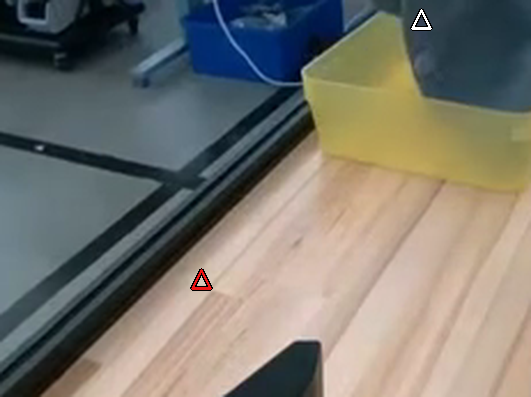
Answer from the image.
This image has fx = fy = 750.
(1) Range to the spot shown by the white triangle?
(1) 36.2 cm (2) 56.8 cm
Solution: (2) 56.8 cm
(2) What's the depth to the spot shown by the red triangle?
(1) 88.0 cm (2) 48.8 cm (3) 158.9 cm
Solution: (2) 48.8 cm
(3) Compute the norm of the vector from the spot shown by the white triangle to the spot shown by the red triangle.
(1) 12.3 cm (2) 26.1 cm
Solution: (2) 26.1 cm
